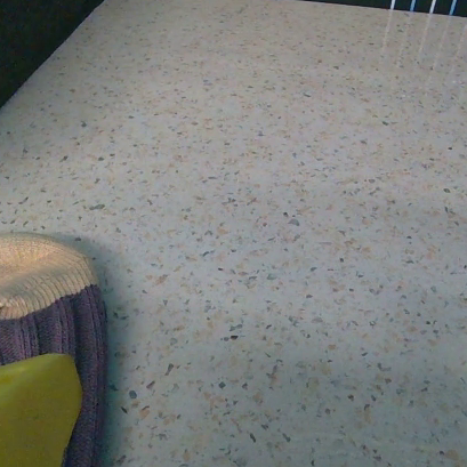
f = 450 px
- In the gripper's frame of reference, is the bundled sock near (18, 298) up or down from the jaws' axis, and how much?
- down: 1.3 inches
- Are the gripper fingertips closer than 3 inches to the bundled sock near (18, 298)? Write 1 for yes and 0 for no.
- 0
